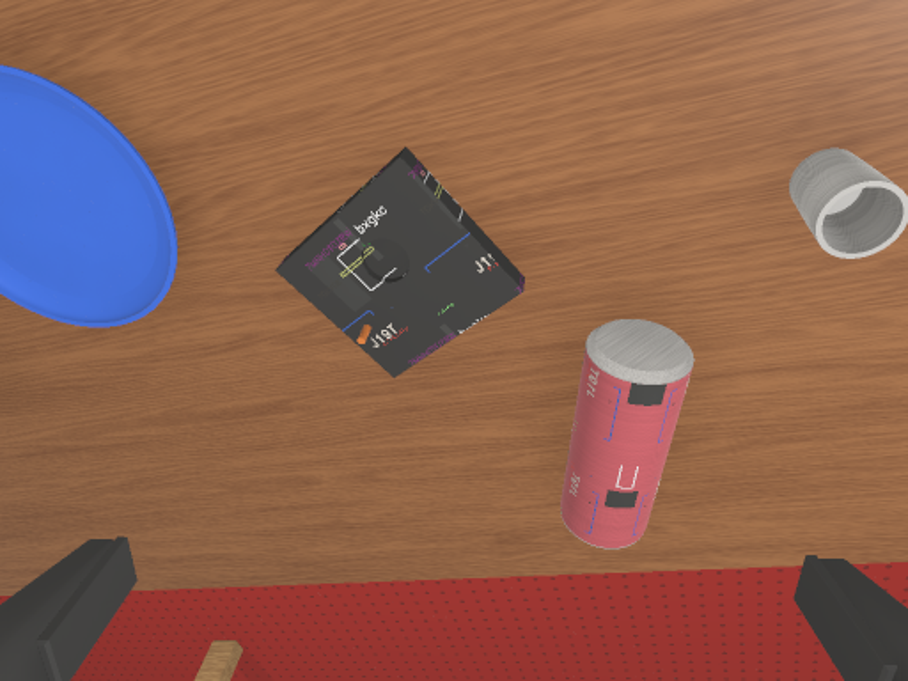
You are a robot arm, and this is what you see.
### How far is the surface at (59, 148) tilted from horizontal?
0 degrees

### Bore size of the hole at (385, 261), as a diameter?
2.5 centimetres

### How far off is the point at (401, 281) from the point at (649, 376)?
13.3 centimetres

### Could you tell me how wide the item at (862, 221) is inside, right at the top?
2.8 centimetres

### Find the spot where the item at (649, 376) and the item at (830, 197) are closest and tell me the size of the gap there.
7.6 centimetres

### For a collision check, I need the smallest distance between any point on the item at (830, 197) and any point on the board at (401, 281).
12.8 centimetres

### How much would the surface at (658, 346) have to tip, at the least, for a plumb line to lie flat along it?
0 degrees

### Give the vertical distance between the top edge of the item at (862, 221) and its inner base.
3.5 centimetres

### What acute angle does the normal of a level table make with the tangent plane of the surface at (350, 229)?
90 degrees

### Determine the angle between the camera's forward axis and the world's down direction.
36 degrees

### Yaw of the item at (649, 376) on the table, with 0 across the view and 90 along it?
90 degrees

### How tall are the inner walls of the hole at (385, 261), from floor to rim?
0.5 centimetres

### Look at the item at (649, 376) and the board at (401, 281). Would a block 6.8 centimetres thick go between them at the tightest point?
no

